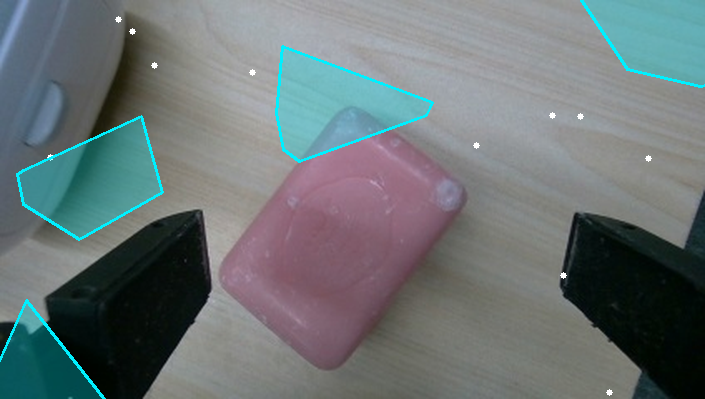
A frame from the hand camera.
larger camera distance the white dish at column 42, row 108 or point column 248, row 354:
point column 248, row 354
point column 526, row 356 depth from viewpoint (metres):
0.136
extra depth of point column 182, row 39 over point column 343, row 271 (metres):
0.040
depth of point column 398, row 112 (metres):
0.145
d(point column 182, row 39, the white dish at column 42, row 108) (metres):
0.068
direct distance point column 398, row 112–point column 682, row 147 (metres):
0.108
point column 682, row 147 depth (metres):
0.136
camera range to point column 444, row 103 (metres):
0.143
